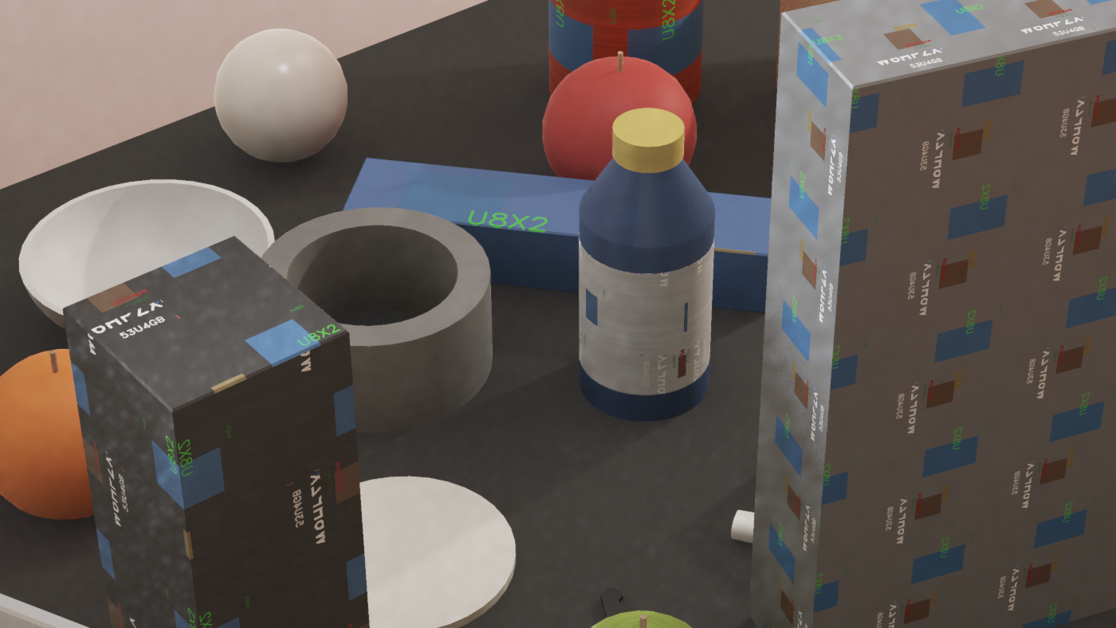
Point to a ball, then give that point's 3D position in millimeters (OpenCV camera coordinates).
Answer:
[280, 96], at (-135, -106, 1239)

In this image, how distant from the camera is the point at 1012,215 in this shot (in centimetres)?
87.3

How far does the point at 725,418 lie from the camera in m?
1.12

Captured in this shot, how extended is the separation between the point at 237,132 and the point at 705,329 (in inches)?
11.16

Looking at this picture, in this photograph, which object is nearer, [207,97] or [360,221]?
[360,221]

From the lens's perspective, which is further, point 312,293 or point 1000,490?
point 312,293

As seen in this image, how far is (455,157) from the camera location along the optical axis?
4.223ft

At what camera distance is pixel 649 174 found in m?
1.06

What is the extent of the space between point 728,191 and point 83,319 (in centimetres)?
48.3

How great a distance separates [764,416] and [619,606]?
0.12 metres

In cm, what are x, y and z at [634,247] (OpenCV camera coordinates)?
(3.2, -2.8, 106.2)

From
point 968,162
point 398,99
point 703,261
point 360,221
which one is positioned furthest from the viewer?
point 398,99

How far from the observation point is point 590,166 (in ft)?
3.98

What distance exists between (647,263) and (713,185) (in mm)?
208

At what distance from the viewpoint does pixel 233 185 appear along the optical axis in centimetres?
126.8

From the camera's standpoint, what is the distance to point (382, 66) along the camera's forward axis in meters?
1.36

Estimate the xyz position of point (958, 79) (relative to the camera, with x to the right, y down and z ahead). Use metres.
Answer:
(0.131, -0.077, 0.828)

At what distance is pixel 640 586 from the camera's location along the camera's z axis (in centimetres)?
103.3
